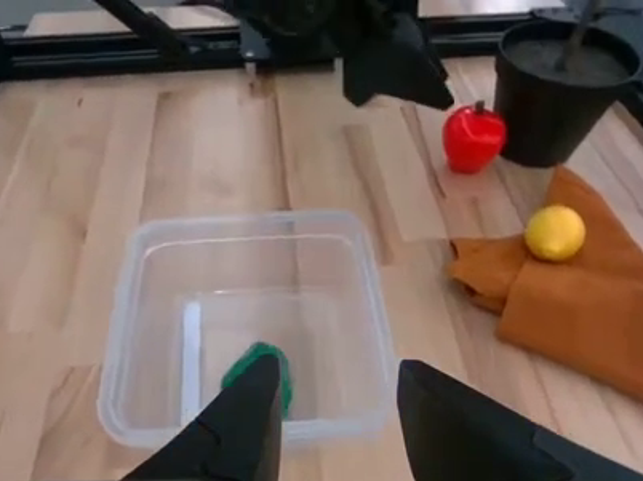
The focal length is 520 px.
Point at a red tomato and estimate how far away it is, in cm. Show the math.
Position in the image: (474, 127)
Opposite edges: (447, 118), (492, 157)
Size in pixels = sqrt((492 - 447)^2 + (157 - 118)^2) = 60 px
Actual size ≈ 5.5 cm
Distance = focal length * actual size / size in pixels = 520 * 5.5 / 60 = 47.7 cm
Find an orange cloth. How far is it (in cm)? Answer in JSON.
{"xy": [605, 310], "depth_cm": 36.0}
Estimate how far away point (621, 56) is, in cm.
47.3
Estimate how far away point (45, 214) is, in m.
0.480
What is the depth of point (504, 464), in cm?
6.8
